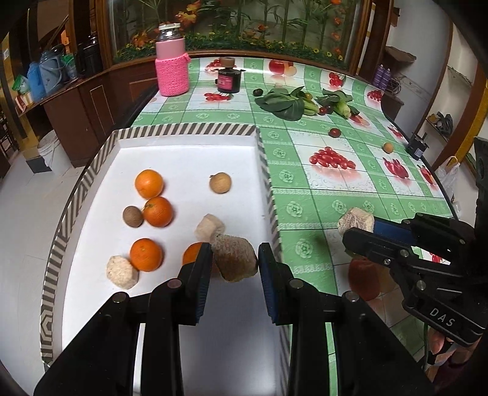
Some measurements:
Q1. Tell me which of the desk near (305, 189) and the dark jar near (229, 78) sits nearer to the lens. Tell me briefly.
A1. the desk

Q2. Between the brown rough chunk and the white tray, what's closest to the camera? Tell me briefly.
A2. The brown rough chunk is closer to the camera.

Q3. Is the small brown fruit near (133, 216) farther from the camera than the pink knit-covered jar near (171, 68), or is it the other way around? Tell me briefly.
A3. The pink knit-covered jar sits farther back.

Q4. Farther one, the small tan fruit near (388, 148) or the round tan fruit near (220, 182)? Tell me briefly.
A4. It's the small tan fruit.

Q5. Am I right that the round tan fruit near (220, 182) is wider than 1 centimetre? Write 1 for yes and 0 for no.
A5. 1

